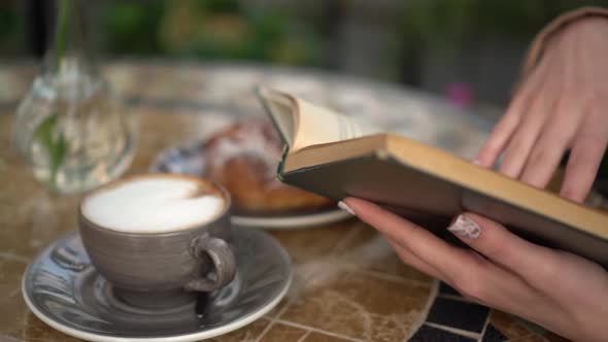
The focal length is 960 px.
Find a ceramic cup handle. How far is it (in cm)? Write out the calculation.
Pixel: (217, 261)
Edges: (211, 291), (213, 237)
Span in the image = √((213 − 211)² + (291 − 237)²) = 54 px
Actual span ≈ 3.4 cm
Depth = focal length × actual span / span in the image = 960 × 3.4 / 54 = 60.4 cm
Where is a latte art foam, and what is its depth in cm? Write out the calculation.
Pixel: (152, 205)
Edges: (81, 208), (224, 203)
Span in the image = √((224 − 81)² + (208 − 203)²) = 143 px
Actual span ≈ 9.3 cm
Depth = focal length × actual span / span in the image = 960 × 9.3 / 143 = 62.4 cm
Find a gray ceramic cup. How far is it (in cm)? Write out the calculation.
Pixel: (163, 254)
Edges: (91, 259), (231, 252)
Span in the image = √((231 − 91)² + (259 − 252)²) = 140 px
Actual span ≈ 8.8 cm
Depth = focal length × actual span / span in the image = 960 × 8.8 / 140 = 60.3 cm
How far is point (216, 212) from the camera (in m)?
0.626
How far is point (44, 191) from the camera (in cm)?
83.2
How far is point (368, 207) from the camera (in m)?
0.589
